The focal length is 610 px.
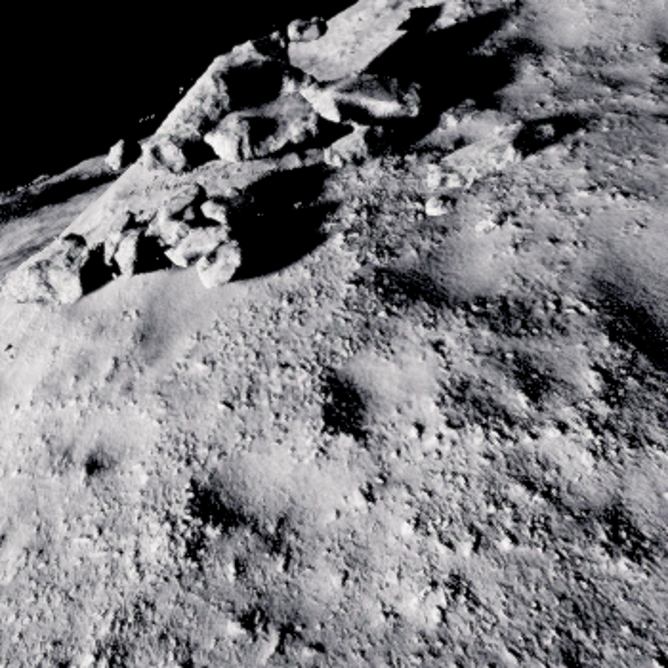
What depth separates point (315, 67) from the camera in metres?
10.3

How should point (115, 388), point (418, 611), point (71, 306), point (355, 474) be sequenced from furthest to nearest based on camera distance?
point (71, 306)
point (115, 388)
point (355, 474)
point (418, 611)

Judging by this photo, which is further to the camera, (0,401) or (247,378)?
(0,401)

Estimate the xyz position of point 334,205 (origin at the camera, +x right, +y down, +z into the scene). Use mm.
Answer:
(37, -1193, 6243)

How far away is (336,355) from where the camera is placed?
14.8ft

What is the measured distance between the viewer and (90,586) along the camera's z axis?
12.2ft

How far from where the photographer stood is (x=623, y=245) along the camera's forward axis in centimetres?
423

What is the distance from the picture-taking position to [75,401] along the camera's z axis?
5.50 meters

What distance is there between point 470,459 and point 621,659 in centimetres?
132

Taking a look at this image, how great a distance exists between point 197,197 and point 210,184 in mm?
1277

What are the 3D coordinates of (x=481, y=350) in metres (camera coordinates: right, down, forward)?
(0.98, 0.12, 3.98)

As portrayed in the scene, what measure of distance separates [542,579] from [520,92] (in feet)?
18.3

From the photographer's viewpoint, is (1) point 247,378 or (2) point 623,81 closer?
(1) point 247,378

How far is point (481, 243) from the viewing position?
487cm

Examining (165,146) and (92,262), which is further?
(92,262)

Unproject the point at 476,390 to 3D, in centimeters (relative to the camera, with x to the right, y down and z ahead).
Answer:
(89, 36, 373)

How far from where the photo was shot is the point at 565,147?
5.51 meters

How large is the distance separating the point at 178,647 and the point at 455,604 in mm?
1488

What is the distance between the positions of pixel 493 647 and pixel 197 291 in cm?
438

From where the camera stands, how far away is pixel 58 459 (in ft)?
16.4

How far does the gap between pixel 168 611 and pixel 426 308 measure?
2.66 metres

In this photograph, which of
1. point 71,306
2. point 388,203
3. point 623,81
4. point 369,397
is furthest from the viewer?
point 71,306

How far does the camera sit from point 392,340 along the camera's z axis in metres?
4.39
